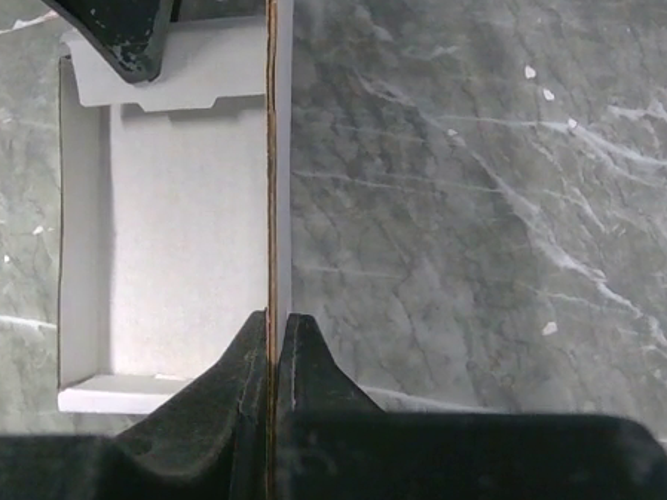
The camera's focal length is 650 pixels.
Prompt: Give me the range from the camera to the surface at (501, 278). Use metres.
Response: Roughly 0.236 m

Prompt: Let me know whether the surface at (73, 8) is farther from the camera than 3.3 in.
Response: Yes

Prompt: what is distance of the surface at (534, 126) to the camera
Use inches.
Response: Roughly 9.3 in

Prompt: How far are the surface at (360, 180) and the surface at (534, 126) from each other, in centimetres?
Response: Roughly 6.6 cm

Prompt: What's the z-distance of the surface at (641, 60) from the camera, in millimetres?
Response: Roughly 235 mm

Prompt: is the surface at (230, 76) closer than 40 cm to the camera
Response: Yes

